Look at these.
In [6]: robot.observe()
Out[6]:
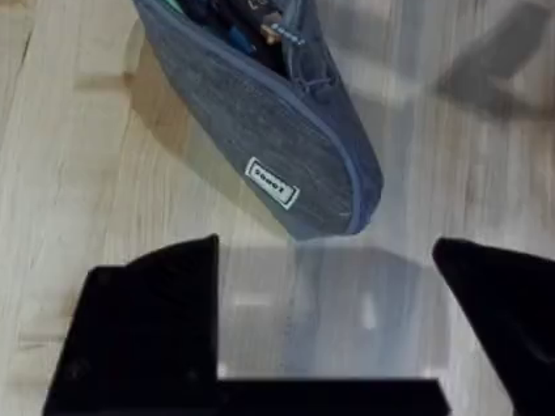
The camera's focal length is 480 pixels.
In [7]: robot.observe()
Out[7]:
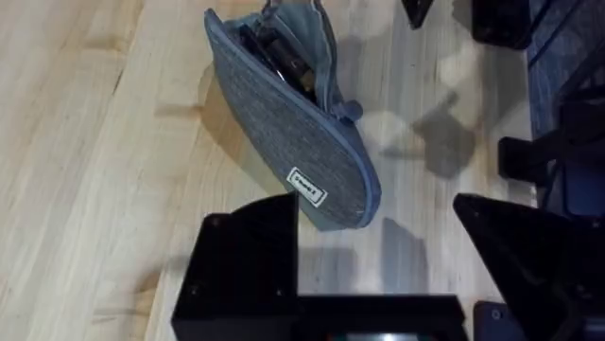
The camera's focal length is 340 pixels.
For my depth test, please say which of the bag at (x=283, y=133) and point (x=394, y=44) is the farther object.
point (x=394, y=44)
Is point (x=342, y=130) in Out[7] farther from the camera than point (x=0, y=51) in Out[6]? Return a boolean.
false
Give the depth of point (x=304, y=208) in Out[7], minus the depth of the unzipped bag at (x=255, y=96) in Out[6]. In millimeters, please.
53 millimeters
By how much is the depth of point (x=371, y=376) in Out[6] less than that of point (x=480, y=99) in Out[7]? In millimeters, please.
70 millimeters
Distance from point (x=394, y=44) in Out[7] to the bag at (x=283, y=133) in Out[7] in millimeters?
211 millimeters
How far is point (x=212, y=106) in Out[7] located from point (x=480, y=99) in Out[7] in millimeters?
300 millimeters
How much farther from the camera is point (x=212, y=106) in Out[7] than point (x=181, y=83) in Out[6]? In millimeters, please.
54 millimeters
